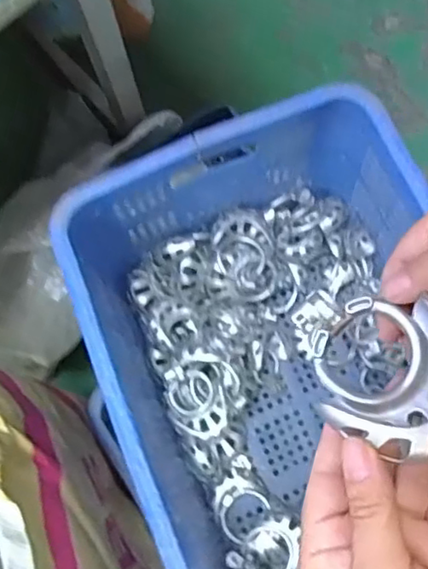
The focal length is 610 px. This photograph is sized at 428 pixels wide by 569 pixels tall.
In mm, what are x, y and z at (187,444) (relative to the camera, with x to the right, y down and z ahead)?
(-29, 178, 699)

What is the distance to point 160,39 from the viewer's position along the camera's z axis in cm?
136.1

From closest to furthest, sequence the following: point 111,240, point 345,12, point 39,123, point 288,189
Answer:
point 111,240 → point 288,189 → point 39,123 → point 345,12

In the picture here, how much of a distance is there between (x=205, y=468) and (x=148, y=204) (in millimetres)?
305

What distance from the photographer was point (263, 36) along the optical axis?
1393 millimetres

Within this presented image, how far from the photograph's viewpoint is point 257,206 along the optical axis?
30.67 inches

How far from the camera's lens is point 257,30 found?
1.387m

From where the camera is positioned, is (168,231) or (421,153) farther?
(421,153)

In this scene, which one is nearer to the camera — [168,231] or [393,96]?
[168,231]

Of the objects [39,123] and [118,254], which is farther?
[39,123]

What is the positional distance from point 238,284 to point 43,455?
313 millimetres

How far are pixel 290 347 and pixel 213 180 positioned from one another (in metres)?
0.249

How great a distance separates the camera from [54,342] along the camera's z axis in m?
0.932

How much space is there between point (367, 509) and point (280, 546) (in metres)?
0.541

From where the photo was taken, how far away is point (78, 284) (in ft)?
1.889

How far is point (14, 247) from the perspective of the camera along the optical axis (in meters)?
0.899

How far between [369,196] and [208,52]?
84.6 cm

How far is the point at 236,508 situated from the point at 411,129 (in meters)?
0.778

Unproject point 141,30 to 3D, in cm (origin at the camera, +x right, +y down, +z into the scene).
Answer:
(-16.0, -56.4, 133.1)

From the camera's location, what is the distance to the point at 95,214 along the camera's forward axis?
0.618 metres

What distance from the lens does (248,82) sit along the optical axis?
1.429m

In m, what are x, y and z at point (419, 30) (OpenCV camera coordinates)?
(0.417, -0.516, 1.184)

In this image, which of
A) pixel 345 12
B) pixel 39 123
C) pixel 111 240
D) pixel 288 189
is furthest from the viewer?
pixel 345 12
